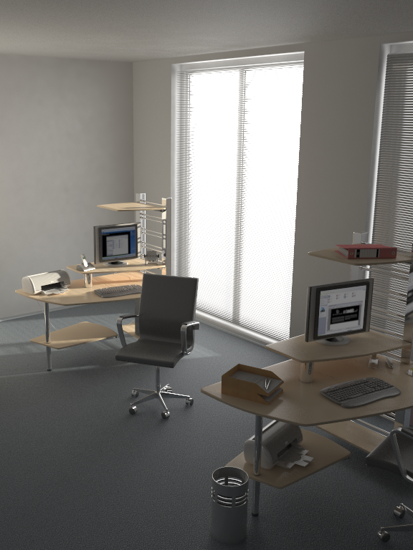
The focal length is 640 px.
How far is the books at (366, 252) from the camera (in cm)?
420.6
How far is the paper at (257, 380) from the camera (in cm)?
384.5
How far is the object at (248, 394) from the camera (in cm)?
385.5
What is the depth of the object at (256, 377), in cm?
384.1
